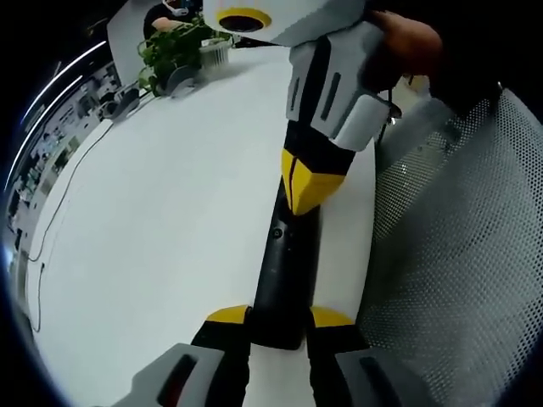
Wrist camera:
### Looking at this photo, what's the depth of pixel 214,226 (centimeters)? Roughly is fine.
16 cm

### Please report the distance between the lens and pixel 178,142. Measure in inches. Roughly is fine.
9 in

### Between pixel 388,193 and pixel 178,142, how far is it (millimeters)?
296 mm

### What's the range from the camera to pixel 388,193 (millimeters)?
167 mm

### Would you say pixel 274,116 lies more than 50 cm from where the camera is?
no

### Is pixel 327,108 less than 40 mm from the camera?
no

